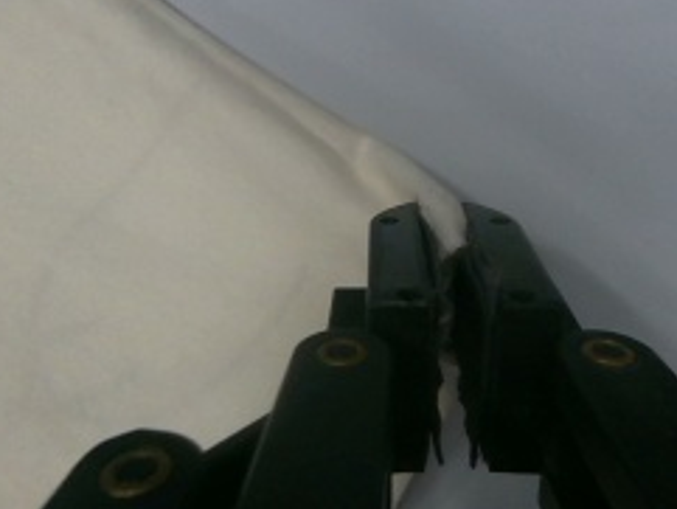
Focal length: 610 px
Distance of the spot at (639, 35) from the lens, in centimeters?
Looks like 13.8 centimeters.
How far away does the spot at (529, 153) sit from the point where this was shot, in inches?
Maybe 5.2 inches.
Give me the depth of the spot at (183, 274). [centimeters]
I'd say 11.4 centimeters.
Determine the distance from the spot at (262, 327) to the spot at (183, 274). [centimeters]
Looks like 1.9 centimeters.
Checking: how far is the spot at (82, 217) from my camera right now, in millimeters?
It's 137 millimeters away.
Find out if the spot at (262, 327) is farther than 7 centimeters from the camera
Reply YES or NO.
YES
